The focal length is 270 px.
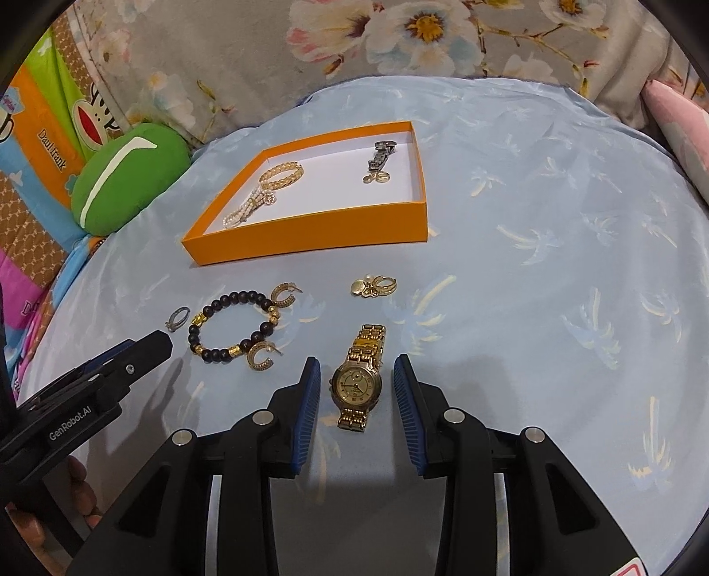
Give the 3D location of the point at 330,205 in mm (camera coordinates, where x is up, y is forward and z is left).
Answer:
(84, 240, 23)

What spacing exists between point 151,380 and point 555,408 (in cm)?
25.1

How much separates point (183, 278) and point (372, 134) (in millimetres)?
275

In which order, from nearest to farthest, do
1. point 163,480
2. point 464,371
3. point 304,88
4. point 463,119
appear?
point 163,480 < point 464,371 < point 463,119 < point 304,88

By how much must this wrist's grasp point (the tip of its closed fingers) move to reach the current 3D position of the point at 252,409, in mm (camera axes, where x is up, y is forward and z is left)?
(-22, 1, 56)

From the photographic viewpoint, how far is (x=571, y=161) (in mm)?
207

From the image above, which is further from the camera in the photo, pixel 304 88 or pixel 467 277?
pixel 304 88

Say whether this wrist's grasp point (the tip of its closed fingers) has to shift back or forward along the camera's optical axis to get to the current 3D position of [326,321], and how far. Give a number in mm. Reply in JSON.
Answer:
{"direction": "forward", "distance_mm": 28}

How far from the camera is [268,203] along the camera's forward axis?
271mm

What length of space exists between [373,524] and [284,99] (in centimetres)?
67.0

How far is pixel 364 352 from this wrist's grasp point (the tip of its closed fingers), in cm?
1.2

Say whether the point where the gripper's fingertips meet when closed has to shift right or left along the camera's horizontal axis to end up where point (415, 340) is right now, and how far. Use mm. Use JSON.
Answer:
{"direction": "right", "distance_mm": 29}

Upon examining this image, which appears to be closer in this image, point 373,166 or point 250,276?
point 250,276

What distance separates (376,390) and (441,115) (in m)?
0.40

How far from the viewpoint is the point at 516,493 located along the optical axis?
53 millimetres

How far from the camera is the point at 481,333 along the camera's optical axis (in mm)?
130

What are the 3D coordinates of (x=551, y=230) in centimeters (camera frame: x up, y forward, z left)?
(5.0, 16.3, -14.5)

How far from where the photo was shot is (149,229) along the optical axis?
0.35 m

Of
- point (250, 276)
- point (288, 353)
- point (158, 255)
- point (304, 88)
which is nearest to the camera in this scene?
point (288, 353)

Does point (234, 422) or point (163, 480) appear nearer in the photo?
point (163, 480)

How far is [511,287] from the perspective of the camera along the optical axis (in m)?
0.14

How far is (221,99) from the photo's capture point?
443 mm

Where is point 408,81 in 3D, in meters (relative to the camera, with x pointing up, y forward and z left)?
(0.395, 0.380, -0.095)

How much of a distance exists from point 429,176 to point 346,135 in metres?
0.14

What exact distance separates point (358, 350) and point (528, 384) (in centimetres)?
8.4

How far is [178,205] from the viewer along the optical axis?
378mm

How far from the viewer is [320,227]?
182 mm
